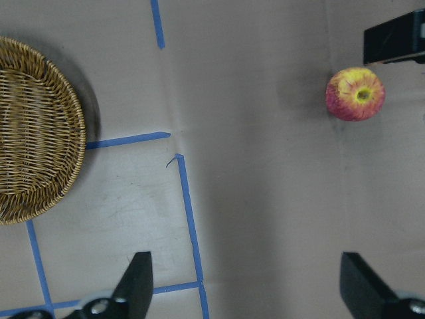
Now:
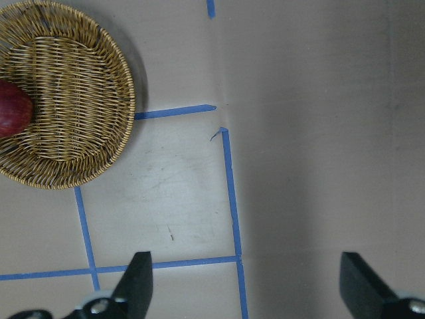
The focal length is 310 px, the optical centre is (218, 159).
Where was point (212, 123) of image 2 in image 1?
[167, 150]
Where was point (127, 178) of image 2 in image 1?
[82, 209]
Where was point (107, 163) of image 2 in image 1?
[58, 195]
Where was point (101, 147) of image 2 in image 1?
[53, 178]
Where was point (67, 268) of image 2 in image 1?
[21, 307]
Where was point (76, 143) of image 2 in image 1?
[26, 175]
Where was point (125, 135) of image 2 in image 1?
[77, 167]
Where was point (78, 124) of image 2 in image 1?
[27, 156]
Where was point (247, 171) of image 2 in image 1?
[204, 196]
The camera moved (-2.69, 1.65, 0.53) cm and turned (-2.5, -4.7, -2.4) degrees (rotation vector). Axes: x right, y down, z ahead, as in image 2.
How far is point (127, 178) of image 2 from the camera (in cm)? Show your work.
Match in image 1: (82, 209)
Lens distortion: small
Corrected for the turn = (82, 209) rotated by (2.5, 4.7, 2.4) degrees = (110, 189)
Shift in x = 110 - 127 = -17 px
Pixels from centre = 110 - 218 = -108 px
Depth = (focal length * move right - pixels from centre * move ahead) / shift = (310 * (-2.69) - (-108) * 0.53) / (-17) = (-833.9 - (-57.24)) / (-17) = -776.66 / (-17) = 45.7 cm
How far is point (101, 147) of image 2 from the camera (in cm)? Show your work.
Match in image 1: (53, 178)
Lens distortion: small
Corrected for the turn = (53, 178) rotated by (2.5, 4.7, 2.4) degrees = (84, 158)
Shift in x = 84 - 101 = -17 px
Pixels from centre = 84 - 218 = -134 px
Depth = (focal length * move right - pixels from centre * move ahead) / shift = (310 * (-2.69) - (-134) * 0.53) / (-17) = (-833.9 - (-71.02)) / (-17) = -762.88 / (-17) = 44.9 cm
